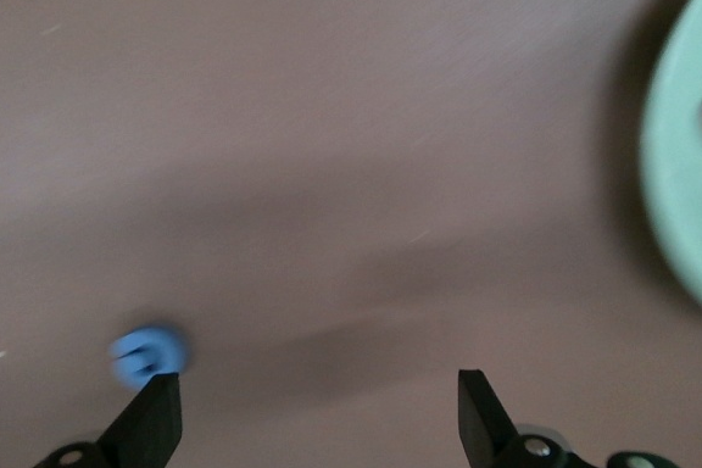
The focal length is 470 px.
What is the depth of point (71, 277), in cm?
23.4
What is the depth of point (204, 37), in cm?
21.1
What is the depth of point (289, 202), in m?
0.224
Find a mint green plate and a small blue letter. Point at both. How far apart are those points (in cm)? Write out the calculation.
Mint green plate: at (689, 194), depth ≈ 20.7 cm
Small blue letter: at (146, 355), depth ≈ 23.3 cm
Difference across the image ≈ 26.4 cm
Depth difference = 23.3 - 20.7 = 2.6 cm
Straight-line distance = √(difference across the image² + depth difference²) = √(26.4² + 2.6²) = 26.5 cm
